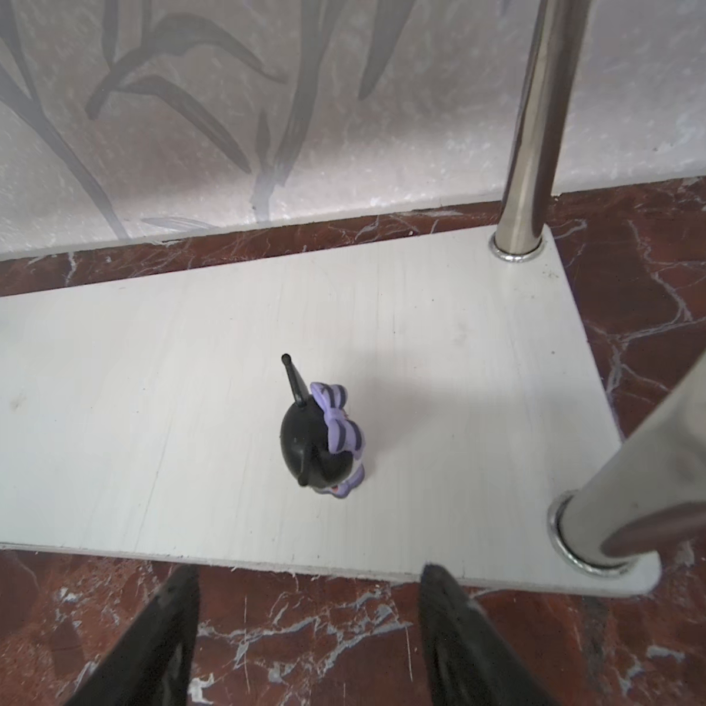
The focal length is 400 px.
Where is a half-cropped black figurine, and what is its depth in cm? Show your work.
Position in the image: (320, 437)
Edges: (281, 425), (358, 426)
Apparent size = sqrt((358 - 281)^2 + (426 - 425)^2) = 77 px
Actual size ≈ 3.1 cm
Depth = focal length * actual size / apparent size = 400 * 3.1 / 77 = 16.1 cm
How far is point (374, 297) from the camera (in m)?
0.256
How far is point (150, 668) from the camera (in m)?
0.067
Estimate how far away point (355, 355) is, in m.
0.237
